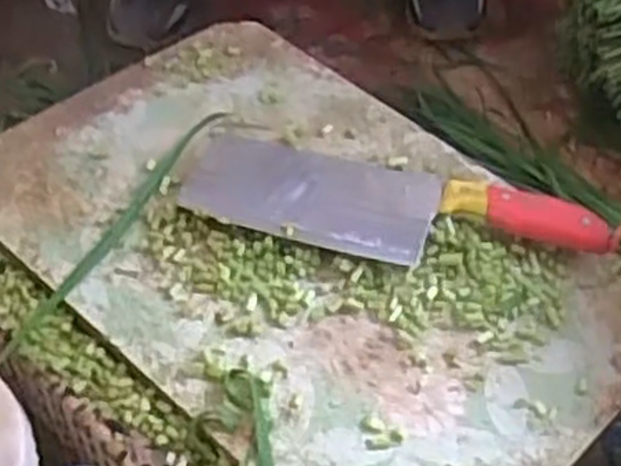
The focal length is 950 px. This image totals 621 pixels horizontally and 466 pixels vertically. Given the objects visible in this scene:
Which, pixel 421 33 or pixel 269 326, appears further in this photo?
pixel 421 33

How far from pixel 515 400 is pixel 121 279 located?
0.266m

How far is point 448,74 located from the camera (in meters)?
1.275

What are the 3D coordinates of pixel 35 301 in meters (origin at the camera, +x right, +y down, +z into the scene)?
(-0.178, 0.045, 0.629)

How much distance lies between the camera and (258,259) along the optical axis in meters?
0.639

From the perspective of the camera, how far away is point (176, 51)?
803 millimetres

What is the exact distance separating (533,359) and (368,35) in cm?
79.8

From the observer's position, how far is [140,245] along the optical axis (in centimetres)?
65.3

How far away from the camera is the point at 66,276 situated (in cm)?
63.7

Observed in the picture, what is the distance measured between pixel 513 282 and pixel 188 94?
0.996 feet

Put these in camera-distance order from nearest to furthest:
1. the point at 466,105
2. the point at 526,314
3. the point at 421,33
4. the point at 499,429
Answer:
the point at 499,429 < the point at 526,314 < the point at 466,105 < the point at 421,33

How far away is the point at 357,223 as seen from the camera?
0.646 metres

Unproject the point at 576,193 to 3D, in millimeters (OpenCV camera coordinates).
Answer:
(283, -43, 993)

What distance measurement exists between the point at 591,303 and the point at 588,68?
2.279ft

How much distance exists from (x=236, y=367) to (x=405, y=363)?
105mm

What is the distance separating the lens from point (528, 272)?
0.641 m

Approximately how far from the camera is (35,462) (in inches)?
19.14

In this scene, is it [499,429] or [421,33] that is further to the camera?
[421,33]

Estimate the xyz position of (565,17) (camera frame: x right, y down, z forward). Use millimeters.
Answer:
(344, -291, 1262)

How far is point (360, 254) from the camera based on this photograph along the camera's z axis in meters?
0.635

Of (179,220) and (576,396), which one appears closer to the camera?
(576,396)

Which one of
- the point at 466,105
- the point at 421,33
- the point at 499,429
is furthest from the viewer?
the point at 421,33

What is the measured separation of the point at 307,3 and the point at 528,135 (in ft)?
1.293
